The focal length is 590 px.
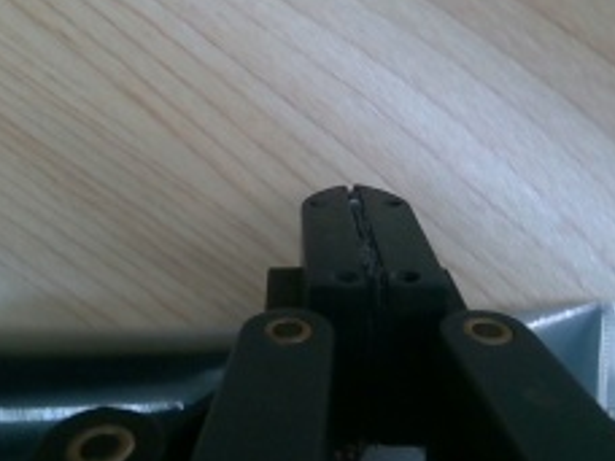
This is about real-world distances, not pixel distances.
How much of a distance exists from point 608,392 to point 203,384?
0.072 metres

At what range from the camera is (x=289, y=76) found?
0.404 feet

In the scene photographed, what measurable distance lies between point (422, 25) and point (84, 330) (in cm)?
9.6

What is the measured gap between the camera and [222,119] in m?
0.124

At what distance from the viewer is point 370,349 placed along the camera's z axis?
0.079 meters

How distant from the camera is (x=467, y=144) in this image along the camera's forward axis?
0.391ft

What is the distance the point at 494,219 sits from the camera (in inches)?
4.65

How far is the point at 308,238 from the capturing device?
8.7 centimetres

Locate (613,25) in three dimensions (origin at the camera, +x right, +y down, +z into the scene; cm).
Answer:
(6.2, -4.2, 11.7)

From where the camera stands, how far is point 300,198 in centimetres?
12.2

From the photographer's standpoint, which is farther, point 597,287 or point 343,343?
point 597,287

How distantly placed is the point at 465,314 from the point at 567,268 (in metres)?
0.051

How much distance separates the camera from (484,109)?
0.119 m

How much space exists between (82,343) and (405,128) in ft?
0.256

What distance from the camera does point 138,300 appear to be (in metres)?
0.125

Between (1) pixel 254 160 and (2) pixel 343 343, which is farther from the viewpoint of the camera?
(1) pixel 254 160

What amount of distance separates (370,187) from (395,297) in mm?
47

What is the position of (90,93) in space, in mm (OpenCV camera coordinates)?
(-48, -30, 127)

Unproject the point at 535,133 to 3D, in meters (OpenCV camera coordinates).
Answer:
(0.046, -0.020, 0.118)
